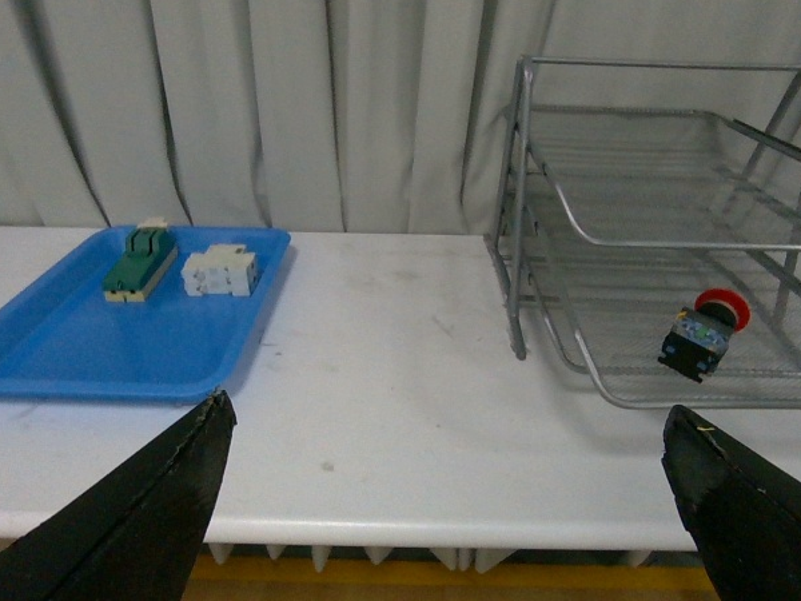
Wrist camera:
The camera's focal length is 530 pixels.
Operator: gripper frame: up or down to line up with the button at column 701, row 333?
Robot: down
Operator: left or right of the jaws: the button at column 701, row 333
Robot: right
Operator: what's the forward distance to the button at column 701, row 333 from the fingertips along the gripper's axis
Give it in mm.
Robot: 230
